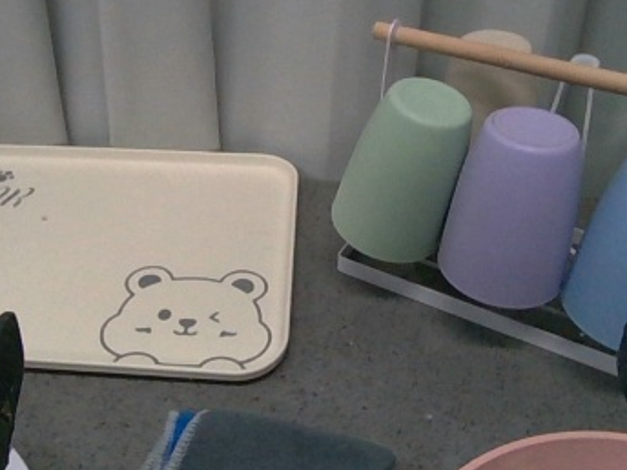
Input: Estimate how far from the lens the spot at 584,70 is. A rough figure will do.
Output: 49 centimeters.
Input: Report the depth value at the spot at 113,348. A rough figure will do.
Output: 49 centimeters.
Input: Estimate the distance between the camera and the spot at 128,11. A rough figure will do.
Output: 57 centimeters.
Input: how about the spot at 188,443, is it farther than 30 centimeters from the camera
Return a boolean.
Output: True
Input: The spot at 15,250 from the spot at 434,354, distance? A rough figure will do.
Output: 33 centimeters.
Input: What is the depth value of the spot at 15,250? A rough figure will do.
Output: 57 centimeters.
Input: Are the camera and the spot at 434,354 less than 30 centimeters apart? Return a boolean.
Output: False
